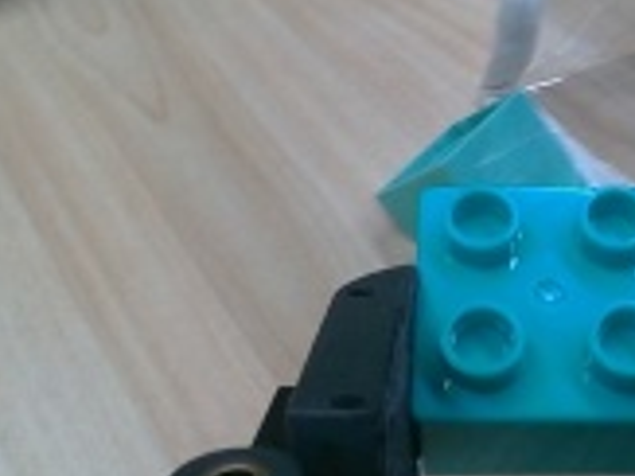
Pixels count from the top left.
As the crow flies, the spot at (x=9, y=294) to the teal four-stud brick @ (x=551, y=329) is 6.0 in.
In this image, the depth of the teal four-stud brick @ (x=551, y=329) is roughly 3.7 in.
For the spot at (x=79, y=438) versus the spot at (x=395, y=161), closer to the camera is the spot at (x=79, y=438).
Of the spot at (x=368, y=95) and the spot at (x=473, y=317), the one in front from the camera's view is the spot at (x=473, y=317).
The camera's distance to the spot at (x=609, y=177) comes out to 8.3 in.
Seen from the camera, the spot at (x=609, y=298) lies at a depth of 3.8 in.
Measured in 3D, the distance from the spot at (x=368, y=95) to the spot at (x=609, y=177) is 2.9 in.
